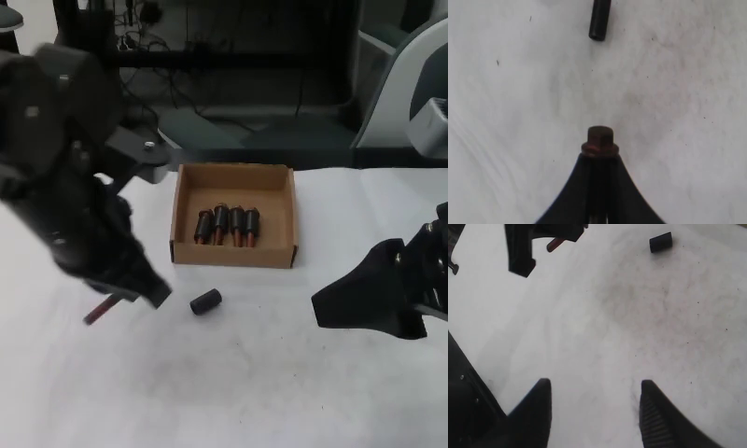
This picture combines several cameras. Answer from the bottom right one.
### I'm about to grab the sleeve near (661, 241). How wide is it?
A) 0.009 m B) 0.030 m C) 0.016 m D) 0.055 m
B)

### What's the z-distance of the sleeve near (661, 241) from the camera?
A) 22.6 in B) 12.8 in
B)

